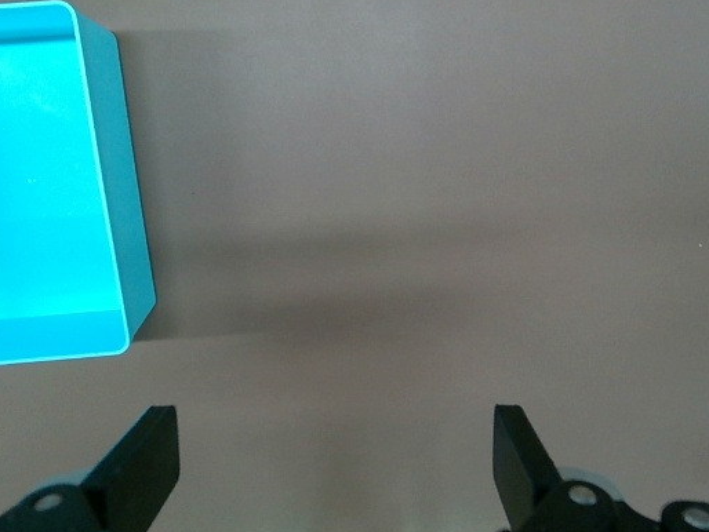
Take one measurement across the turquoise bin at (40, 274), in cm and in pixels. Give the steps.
Physical span ≈ 32.4 cm
Edges: (17, 2), (42, 360)
Apparent span = √((42 - 17)² + (360 - 2)²) = 359 px
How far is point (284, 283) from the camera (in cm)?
60.1
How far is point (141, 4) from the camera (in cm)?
53.9
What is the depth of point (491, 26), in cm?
55.6
